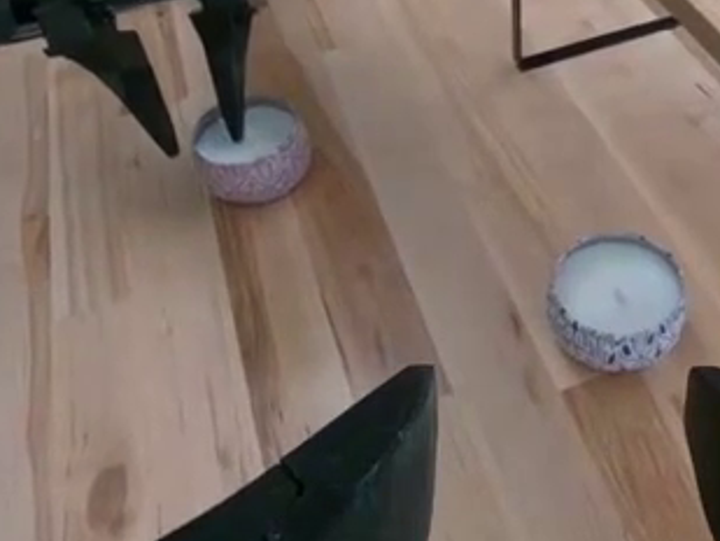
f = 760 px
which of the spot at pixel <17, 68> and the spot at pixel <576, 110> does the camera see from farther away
The spot at pixel <17, 68>.
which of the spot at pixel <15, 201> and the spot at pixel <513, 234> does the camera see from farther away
The spot at pixel <15, 201>.
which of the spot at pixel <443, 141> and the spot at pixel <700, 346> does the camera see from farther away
The spot at pixel <443, 141>.
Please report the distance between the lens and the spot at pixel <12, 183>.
49.7 cm.
